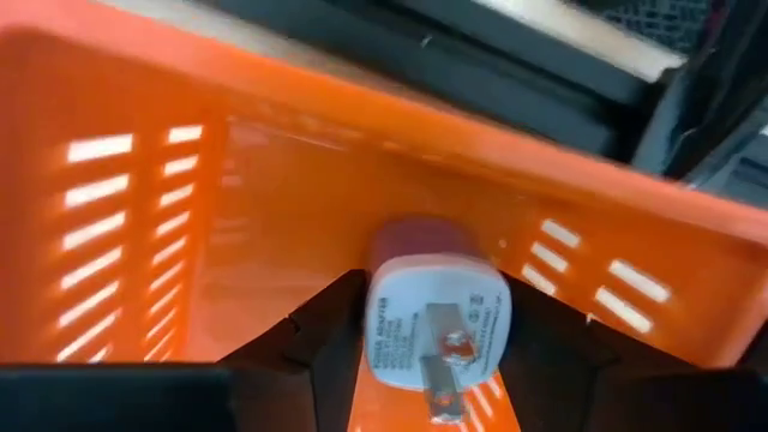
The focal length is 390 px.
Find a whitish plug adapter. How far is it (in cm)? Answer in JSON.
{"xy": [438, 307], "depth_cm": 7.7}
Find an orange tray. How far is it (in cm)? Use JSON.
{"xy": [209, 172], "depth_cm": 9.5}
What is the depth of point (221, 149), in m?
0.095
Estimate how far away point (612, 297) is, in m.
0.093
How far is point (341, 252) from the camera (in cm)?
10.9
